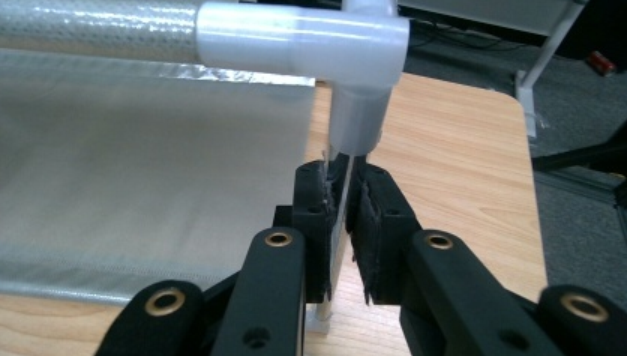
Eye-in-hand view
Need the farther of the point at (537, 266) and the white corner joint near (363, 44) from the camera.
point at (537, 266)
